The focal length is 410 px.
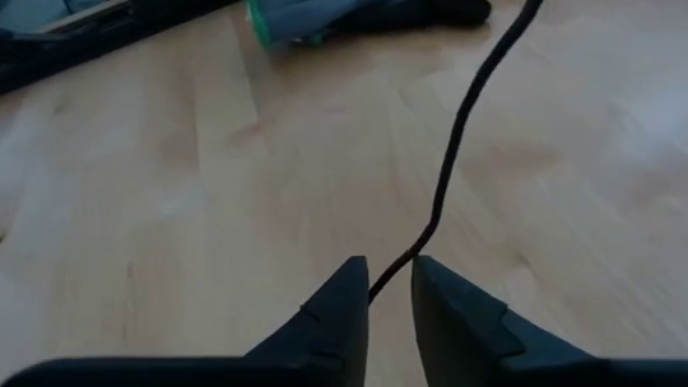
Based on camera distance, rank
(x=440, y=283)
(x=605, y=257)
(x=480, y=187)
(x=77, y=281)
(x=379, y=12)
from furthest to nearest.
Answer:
(x=379, y=12)
(x=77, y=281)
(x=480, y=187)
(x=605, y=257)
(x=440, y=283)

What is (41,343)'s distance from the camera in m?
0.196

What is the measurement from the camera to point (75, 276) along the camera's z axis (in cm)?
22.1

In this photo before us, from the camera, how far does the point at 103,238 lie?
0.236 metres

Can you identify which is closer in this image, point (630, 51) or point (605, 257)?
point (605, 257)

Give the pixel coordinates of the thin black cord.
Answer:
(454, 139)

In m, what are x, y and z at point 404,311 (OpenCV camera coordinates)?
(0.023, 0.046, 0.158)

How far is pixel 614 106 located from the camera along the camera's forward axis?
0.662 ft

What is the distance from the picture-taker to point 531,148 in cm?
19.7

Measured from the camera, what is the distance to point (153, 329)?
18.5 cm

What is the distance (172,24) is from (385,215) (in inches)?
14.05

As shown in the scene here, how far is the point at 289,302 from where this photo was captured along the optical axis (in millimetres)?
175

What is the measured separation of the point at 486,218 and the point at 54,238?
24.5 cm

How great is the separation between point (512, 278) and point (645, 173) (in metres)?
0.076

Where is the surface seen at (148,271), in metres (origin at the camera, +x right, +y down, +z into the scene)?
(-0.099, 0.040, 0.209)

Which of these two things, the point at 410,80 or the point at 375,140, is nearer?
the point at 375,140

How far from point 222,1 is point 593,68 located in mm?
356

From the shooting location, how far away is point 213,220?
22.2 centimetres
